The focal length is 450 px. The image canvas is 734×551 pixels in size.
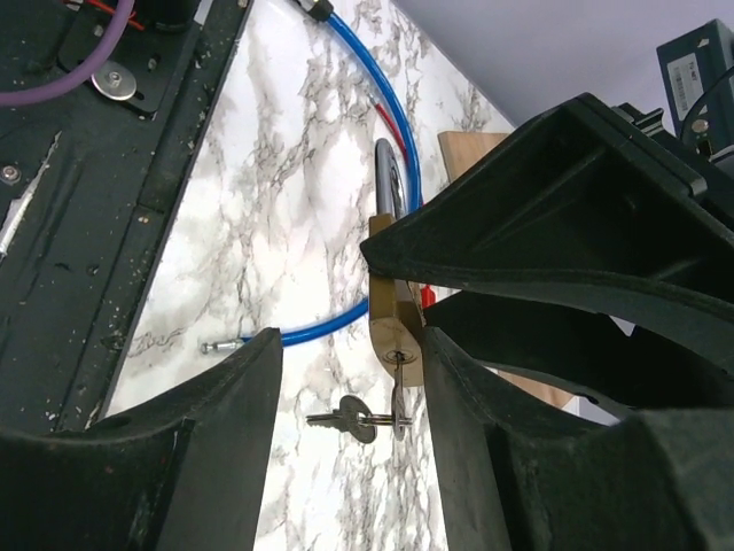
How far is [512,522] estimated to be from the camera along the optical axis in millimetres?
64

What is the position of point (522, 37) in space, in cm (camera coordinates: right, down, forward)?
(22.6, -35.6, 66.1)

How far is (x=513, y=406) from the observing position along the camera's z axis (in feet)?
0.27

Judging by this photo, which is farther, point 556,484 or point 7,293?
point 7,293

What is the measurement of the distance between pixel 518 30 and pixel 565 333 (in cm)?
62.6

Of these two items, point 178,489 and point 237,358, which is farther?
point 237,358

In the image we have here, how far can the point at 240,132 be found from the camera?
0.40m

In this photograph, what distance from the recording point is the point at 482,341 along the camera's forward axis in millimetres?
185

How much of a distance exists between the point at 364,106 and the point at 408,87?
99mm

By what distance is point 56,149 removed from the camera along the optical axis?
301 millimetres

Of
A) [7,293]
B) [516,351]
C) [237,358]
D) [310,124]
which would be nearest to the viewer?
[237,358]

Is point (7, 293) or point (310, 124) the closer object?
point (7, 293)

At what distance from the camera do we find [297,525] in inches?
14.99

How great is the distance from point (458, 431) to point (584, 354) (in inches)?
4.02

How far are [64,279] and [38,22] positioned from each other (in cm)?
17.7

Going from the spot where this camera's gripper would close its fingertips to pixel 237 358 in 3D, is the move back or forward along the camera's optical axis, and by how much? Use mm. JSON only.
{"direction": "back", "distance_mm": 35}

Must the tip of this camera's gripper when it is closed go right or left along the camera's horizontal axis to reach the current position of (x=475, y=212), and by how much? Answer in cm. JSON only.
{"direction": "right", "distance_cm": 4.0}

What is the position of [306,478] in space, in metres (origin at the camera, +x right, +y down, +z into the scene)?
(-0.056, 0.176, 0.394)

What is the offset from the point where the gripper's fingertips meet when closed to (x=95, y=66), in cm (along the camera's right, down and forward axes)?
(-14.8, -13.8, 10.1)

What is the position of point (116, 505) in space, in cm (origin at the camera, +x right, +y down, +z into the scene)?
(-3.2, 2.8, 5.6)

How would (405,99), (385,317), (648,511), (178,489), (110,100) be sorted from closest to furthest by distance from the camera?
(648,511), (178,489), (385,317), (110,100), (405,99)

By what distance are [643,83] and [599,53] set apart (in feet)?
0.33

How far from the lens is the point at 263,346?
0.12m

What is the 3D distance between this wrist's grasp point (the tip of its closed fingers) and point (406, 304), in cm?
2.2

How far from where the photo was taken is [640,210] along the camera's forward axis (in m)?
0.12

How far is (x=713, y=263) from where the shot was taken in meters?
0.11

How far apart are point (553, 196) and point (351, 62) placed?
0.45 metres
